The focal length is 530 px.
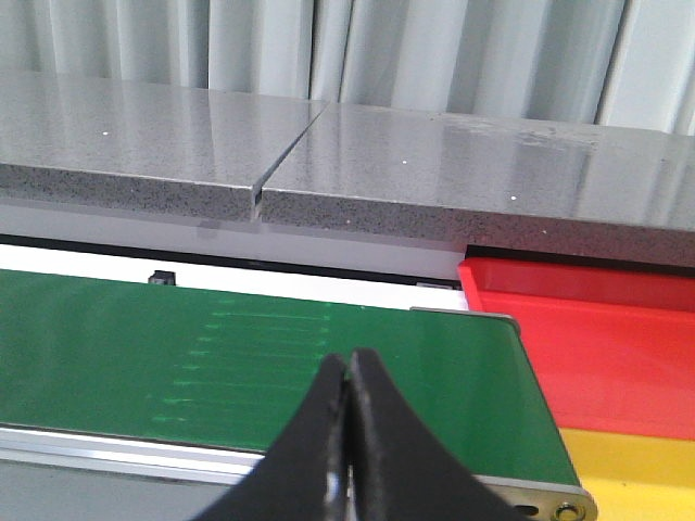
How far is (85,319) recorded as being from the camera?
34.7 cm

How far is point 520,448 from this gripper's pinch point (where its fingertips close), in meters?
0.190

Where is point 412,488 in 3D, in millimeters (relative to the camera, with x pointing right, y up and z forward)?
(8, -29, 66)

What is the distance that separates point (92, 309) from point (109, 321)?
0.068 ft

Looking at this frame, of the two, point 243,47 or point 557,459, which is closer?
point 557,459

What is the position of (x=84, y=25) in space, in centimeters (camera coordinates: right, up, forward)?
(-59.7, 51.0, 123.8)

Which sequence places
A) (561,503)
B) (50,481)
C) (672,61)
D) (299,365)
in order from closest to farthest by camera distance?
(561,503) < (50,481) < (299,365) < (672,61)

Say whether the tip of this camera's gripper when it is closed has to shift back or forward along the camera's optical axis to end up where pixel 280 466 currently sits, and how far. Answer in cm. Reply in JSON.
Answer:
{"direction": "back", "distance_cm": 4.4}

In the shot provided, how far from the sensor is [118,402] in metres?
0.280

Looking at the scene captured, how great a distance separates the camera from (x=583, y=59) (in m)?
1.135

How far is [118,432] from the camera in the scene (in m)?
0.262

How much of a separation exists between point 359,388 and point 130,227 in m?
0.543

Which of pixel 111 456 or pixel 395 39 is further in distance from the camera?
pixel 395 39

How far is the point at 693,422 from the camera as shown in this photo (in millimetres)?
402

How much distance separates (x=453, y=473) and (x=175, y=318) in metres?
0.314

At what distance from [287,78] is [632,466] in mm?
1052

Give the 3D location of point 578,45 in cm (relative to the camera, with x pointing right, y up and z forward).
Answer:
(49.3, 42.7, 113.6)

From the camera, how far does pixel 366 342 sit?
34.6 centimetres

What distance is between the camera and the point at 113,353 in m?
0.317

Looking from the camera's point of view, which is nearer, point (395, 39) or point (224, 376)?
point (224, 376)

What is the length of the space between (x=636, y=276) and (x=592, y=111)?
0.738 m

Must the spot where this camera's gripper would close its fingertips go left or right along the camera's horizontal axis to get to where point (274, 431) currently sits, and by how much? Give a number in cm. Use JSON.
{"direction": "left", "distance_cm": 3.8}

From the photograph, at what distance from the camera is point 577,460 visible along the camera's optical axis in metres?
0.343

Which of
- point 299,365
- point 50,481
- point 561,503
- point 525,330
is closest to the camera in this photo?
point 561,503

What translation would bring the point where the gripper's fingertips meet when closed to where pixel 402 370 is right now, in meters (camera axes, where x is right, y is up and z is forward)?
(0.032, -0.042, 0.205)

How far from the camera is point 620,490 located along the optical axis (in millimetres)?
336

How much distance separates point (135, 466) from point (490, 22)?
1172 millimetres
